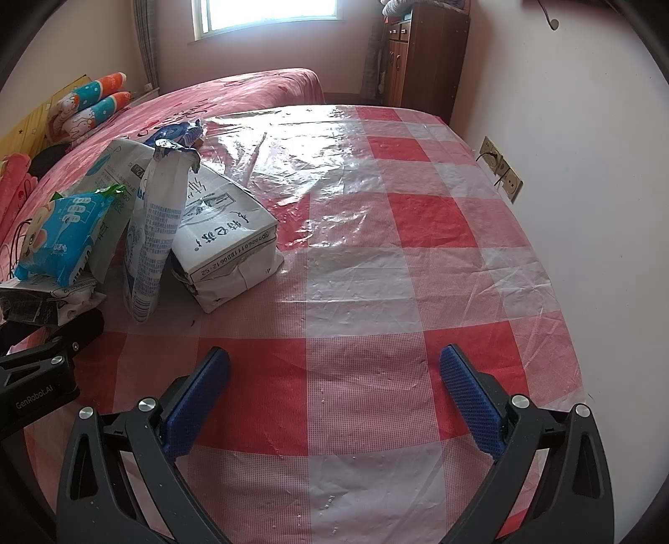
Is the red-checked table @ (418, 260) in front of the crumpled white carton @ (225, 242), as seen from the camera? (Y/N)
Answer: N
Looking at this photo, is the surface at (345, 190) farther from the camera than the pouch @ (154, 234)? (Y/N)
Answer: Y
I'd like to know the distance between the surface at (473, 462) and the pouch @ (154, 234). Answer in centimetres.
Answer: ~17.4 cm
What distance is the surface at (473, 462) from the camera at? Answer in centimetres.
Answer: ~8.2 cm
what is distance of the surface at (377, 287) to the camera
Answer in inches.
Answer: ~5.4 in
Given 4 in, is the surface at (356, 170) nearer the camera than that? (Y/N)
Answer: N
